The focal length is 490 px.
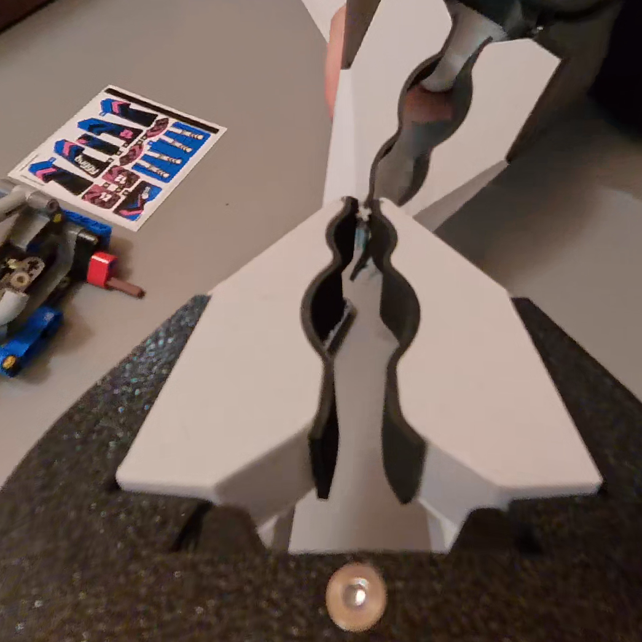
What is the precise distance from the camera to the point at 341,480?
19.4 cm

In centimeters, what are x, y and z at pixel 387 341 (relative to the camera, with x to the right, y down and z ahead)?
(3.0, 0.7, 21.4)

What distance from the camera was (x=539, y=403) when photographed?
0.247 feet

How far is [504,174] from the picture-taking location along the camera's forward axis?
24.6 centimetres

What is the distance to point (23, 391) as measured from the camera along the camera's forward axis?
21.7cm

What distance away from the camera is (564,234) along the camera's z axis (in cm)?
23.0

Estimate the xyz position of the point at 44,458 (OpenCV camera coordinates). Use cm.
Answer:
(-3.7, 1.8, 7.4)

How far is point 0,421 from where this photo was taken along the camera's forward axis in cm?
21.3

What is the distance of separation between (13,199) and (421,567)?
21.4 centimetres

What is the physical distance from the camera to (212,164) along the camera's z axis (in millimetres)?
262

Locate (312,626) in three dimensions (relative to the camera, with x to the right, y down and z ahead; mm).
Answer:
(0, 29, 52)

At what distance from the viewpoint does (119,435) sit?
0.076 meters

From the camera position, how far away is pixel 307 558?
0.057 meters
